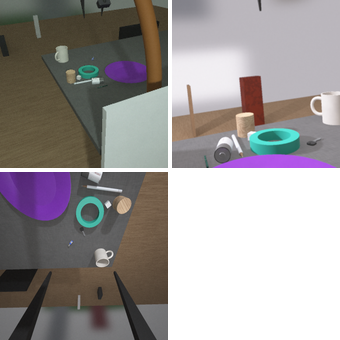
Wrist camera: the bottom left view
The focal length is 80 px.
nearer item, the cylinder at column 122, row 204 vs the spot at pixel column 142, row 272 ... cylinder at column 122, row 204
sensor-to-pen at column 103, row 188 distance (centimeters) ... 27.7
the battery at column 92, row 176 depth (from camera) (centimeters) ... 23.9
